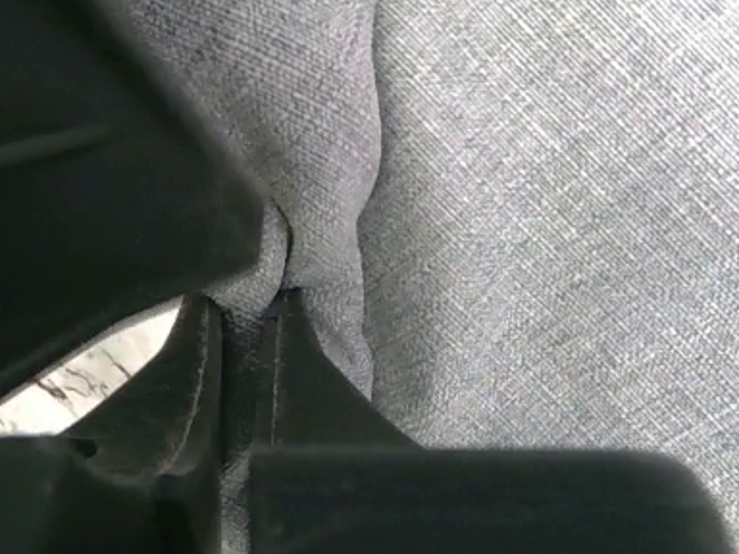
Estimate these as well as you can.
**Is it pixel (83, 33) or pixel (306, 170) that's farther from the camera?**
pixel (306, 170)

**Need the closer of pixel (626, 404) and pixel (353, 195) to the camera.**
pixel (353, 195)

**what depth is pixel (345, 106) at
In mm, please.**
126

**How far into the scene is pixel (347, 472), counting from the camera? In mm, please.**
34

